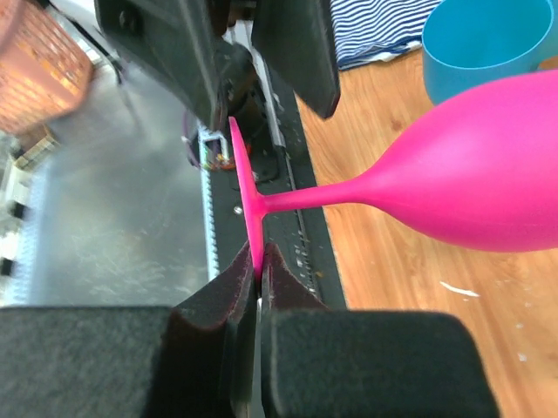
(1) Estimate how far the point at (x=113, y=99) lies from the point at (x=272, y=266) in the physical scene.
Options: 27.1 inches | 15.9 inches | 9.3 inches
Solution: 27.1 inches
(2) Roughly how far is the point at (x=117, y=206) from the point at (x=189, y=108) in the actual scene?
Options: 69.1 inches | 36.0 inches | 18.8 inches
Solution: 18.8 inches
(3) Which of the point at (x=272, y=266) and the point at (x=128, y=54) is at the front, depth-wise?
Options: the point at (x=128, y=54) | the point at (x=272, y=266)
Solution: the point at (x=272, y=266)
(4) depth of the point at (x=398, y=29) relative to the point at (x=189, y=108), how much more
Options: 3.4 inches | 6.8 inches | 13.3 inches | 26.1 inches
Solution: 13.3 inches
(5) Calculate the distance from the point at (x=128, y=54) to the point at (x=355, y=307).
Options: 26.9 inches | 12.4 inches | 8.4 inches | 18.2 inches
Solution: 12.4 inches
